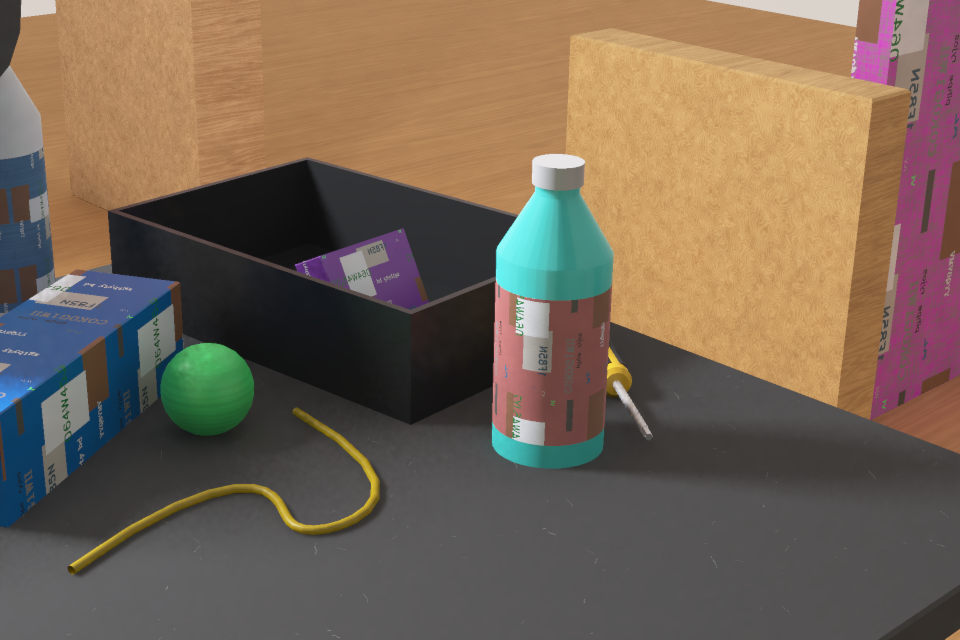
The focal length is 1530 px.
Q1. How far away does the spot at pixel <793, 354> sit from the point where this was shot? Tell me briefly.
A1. It's roughly 87.9in from the lens.

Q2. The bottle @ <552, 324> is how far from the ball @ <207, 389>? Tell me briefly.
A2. About 8.3in, straight-line.

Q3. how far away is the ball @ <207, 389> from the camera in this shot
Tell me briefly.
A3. Close to 35.9in.

